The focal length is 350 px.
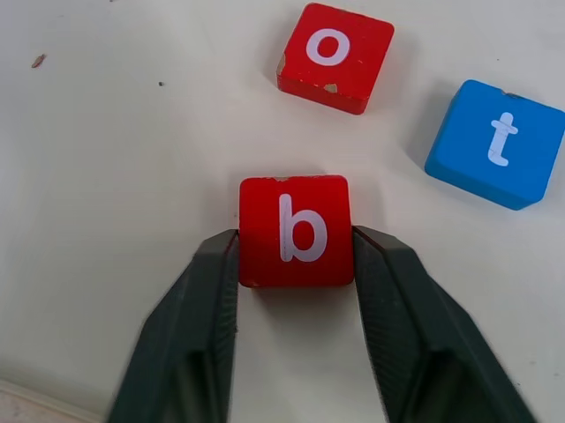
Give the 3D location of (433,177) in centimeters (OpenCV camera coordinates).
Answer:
(4.9, -1.1, 11.0)

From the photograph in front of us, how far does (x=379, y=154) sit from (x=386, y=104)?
0.018 m

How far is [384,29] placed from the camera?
0.358ft

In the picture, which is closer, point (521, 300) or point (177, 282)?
point (177, 282)

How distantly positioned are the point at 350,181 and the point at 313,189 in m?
0.018

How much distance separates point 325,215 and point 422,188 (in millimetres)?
36

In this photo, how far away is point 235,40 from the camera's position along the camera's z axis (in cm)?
12.6

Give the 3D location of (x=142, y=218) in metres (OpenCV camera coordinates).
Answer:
(-0.043, 0.002, 0.111)

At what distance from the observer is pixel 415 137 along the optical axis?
0.113 m

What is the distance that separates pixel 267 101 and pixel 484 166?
0.231 ft

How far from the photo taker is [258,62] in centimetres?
12.3

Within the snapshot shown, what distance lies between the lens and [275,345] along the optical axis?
0.319 ft

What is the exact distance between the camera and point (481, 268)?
103mm

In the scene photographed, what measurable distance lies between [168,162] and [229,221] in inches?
1.15

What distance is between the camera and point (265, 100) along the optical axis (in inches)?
4.69

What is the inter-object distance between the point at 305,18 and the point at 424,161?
60 millimetres

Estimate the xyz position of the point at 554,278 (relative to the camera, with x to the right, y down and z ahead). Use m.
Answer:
(0.081, 0.020, 0.101)

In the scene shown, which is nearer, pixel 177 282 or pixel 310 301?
pixel 177 282

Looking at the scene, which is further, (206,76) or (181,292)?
(206,76)

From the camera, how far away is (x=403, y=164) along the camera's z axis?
0.112m

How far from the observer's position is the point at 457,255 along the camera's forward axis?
0.104 meters
